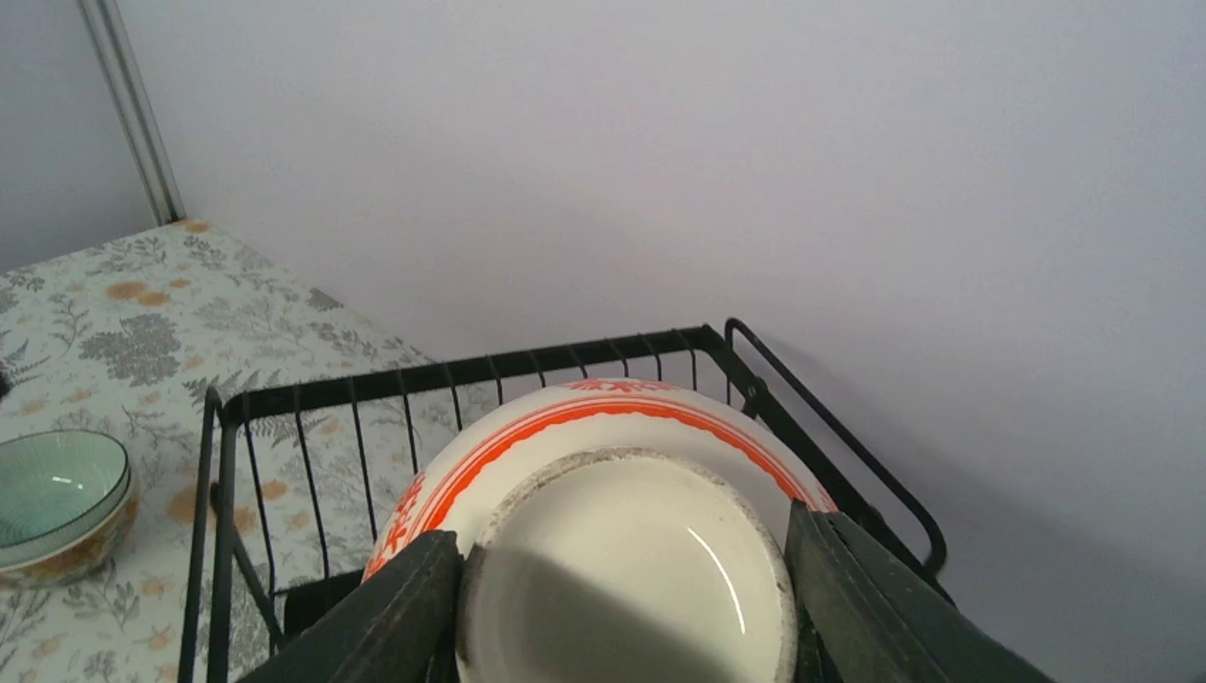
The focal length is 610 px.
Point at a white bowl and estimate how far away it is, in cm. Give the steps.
Pixel: (626, 586)
Endpoints: (467, 565), (782, 565)
Size in the image = 782 - 467 = 315 px
True size ≈ 4.5 cm
Depth = focal length × true size / size in the image = 610 × 4.5 / 315 = 8.7 cm
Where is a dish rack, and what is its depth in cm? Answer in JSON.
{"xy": [721, 362], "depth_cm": 37.2}
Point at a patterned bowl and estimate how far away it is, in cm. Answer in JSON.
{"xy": [68, 487], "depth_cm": 46.2}
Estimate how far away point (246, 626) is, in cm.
43.9
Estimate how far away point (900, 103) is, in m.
0.328
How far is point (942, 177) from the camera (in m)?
0.332
